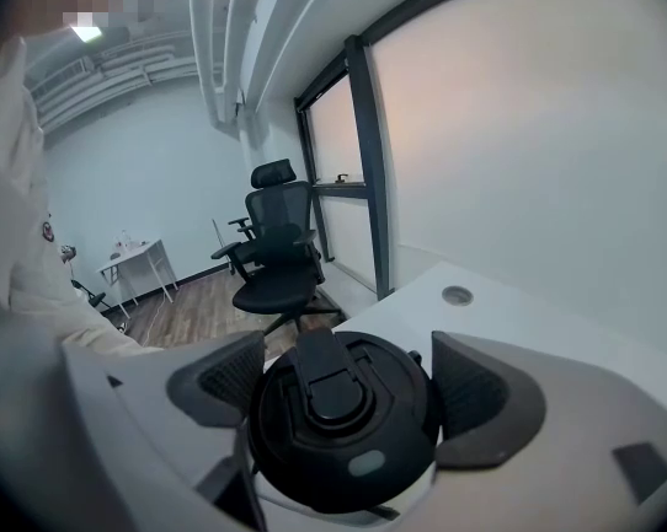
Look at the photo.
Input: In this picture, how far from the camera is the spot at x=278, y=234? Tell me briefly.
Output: Approximately 1.47 m.
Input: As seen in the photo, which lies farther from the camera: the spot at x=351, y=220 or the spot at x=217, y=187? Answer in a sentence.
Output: The spot at x=217, y=187 is more distant.
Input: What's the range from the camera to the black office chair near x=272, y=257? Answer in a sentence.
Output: It's roughly 1.53 m from the lens.
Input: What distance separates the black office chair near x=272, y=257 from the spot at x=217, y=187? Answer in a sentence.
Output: They're about 1.75 m apart.
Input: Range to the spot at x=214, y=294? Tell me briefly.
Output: Depth: 2.28 m.
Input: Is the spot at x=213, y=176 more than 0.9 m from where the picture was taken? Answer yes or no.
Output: Yes.
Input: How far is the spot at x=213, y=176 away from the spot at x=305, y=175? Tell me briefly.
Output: ~1.52 m
